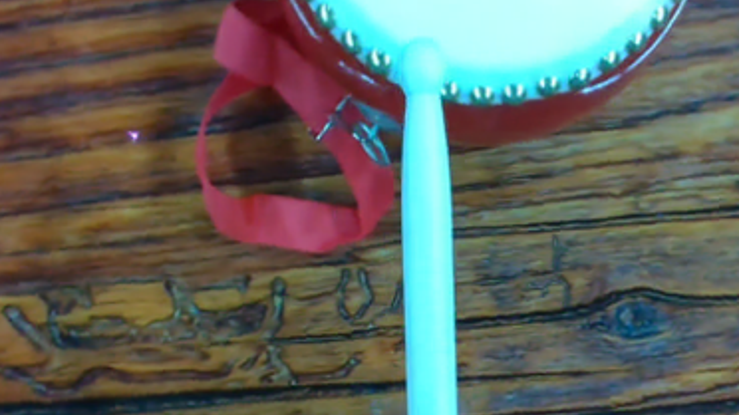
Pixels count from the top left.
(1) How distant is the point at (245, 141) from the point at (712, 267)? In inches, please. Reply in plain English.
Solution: Just about 9.7 inches.
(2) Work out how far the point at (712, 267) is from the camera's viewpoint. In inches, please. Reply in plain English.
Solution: I'd estimate 17.5 inches.
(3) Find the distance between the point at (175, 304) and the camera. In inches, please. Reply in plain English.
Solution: 18.5 inches or so.
